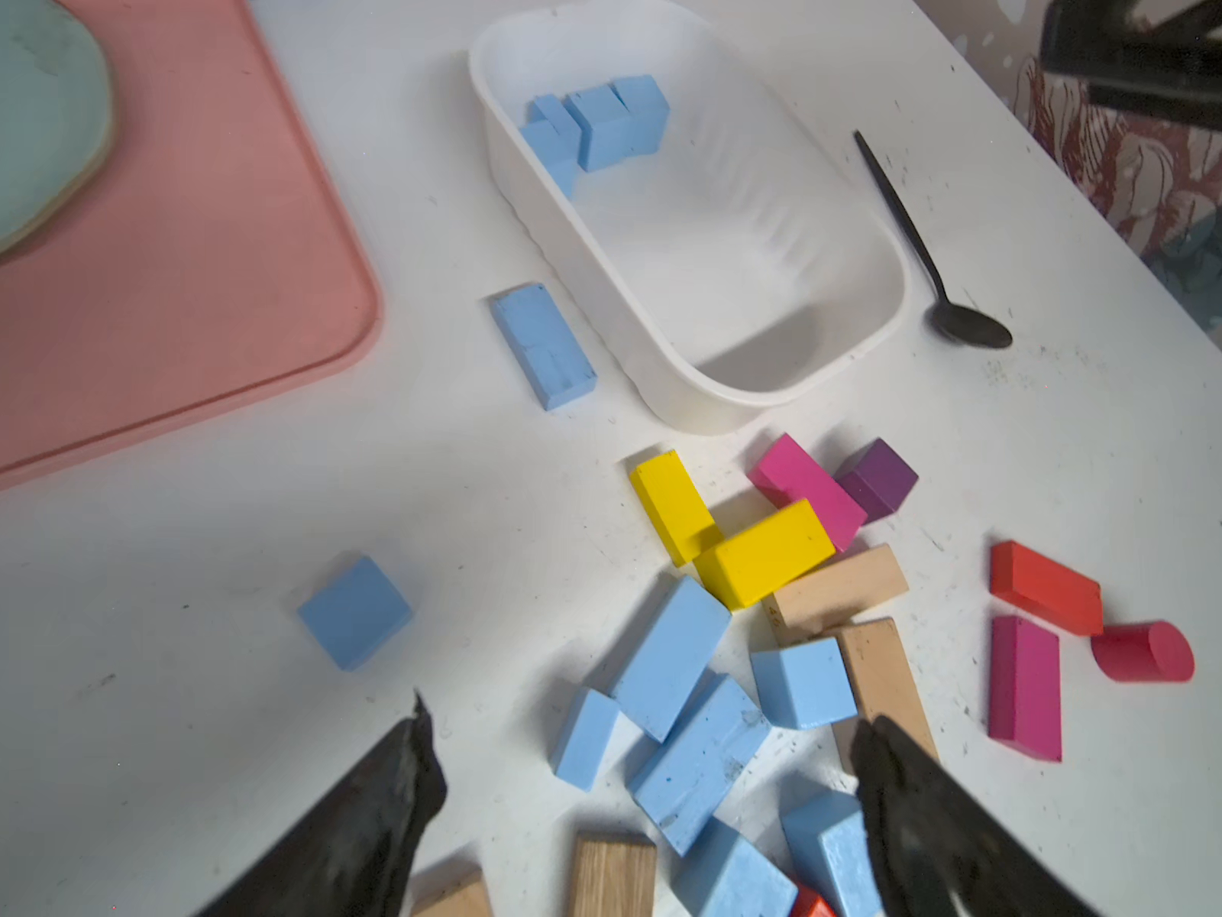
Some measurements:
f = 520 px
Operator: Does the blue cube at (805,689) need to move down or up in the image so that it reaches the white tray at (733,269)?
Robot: up
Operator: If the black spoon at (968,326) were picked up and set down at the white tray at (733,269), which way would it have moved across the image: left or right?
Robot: left
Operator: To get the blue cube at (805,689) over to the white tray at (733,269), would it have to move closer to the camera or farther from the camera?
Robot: farther
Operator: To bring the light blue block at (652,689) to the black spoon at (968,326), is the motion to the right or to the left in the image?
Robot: right
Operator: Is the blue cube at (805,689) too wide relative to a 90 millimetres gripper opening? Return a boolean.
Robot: false
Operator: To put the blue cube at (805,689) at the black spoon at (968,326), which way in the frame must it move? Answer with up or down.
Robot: up
